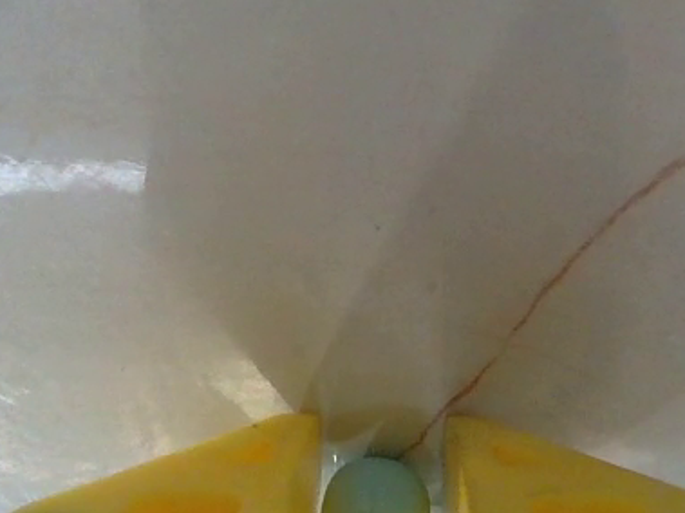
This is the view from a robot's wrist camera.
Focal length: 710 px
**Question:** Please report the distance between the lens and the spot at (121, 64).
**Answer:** 6.2 centimeters.

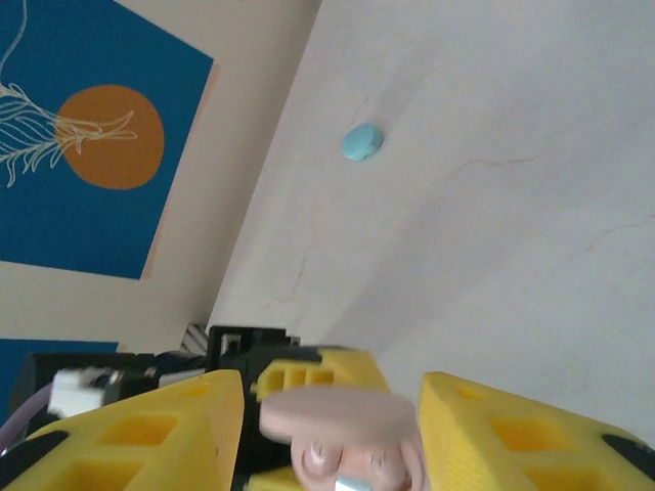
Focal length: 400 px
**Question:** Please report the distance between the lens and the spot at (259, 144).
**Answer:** 80.1 centimeters.

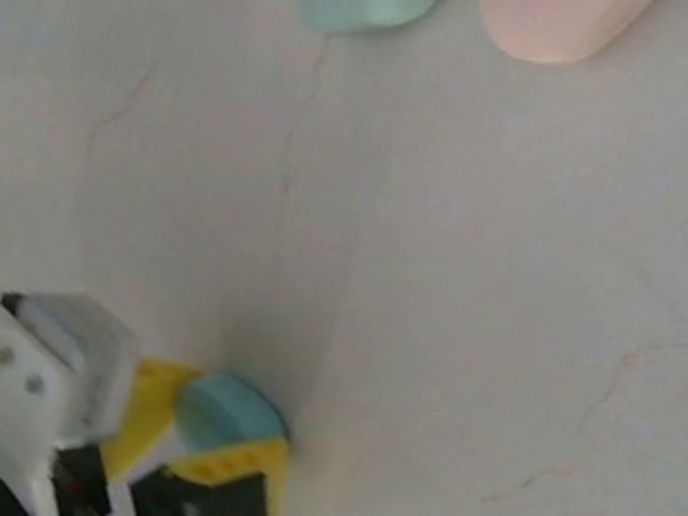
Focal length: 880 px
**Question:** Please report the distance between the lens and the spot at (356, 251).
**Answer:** 34.0 centimeters.

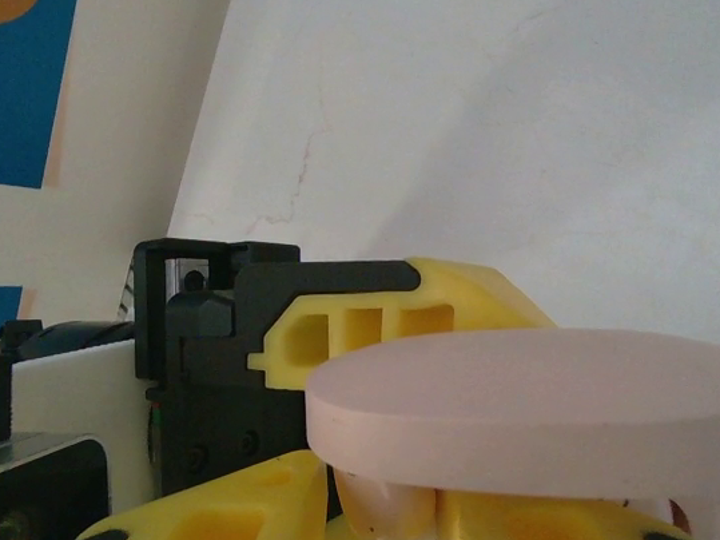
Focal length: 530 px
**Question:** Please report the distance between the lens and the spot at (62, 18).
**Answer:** 54.4 centimeters.

